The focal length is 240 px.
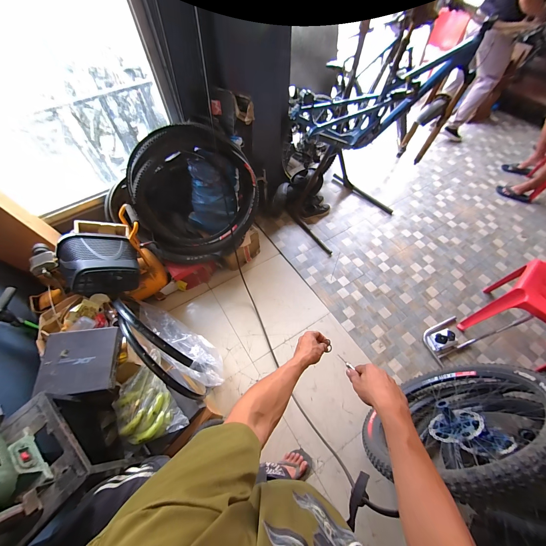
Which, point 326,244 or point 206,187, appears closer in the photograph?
point 206,187

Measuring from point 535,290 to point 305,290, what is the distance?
3.950ft

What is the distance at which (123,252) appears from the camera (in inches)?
45.72

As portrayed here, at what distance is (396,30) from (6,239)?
297.1cm

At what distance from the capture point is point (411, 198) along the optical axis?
2193 mm

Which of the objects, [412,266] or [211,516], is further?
[412,266]

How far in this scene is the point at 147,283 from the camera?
1431 millimetres

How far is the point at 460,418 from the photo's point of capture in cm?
100.0

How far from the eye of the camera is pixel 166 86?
1229 mm

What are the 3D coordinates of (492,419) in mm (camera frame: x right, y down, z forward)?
(1140, 762, 1252)

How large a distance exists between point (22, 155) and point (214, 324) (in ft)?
4.95

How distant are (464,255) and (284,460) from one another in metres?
1.96

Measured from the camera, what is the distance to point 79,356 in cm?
90.9

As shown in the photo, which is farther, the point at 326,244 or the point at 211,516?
the point at 326,244

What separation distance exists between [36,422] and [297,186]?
1929 millimetres

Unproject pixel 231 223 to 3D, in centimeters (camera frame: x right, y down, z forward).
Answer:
(-25.7, -30.6, 148.0)

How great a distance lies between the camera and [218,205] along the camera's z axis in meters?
1.47

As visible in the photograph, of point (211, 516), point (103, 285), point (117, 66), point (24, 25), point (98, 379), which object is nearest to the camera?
point (211, 516)

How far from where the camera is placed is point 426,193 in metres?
2.24

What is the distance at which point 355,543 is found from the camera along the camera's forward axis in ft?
1.03

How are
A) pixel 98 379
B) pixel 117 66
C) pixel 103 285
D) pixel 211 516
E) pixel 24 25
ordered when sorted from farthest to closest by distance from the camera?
1. pixel 117 66
2. pixel 24 25
3. pixel 103 285
4. pixel 98 379
5. pixel 211 516

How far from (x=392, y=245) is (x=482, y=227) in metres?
0.79

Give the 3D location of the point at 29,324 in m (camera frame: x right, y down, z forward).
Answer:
(-1.086, 0.232, 1.077)
